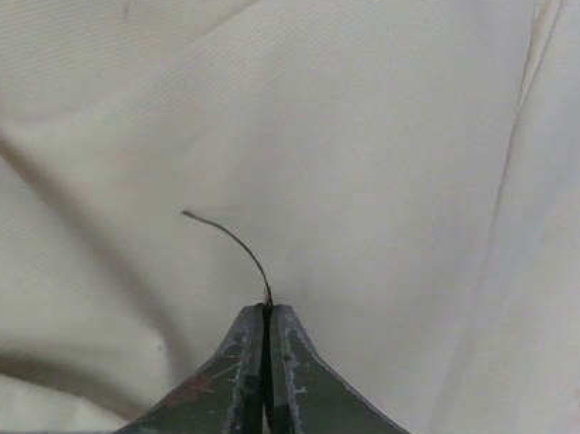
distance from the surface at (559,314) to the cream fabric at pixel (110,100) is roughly 0.154 meters
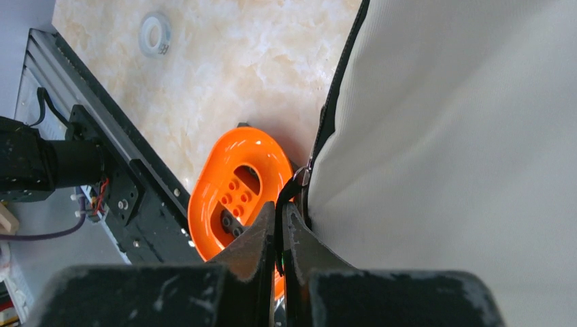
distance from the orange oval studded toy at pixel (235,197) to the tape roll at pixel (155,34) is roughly 0.224 meters
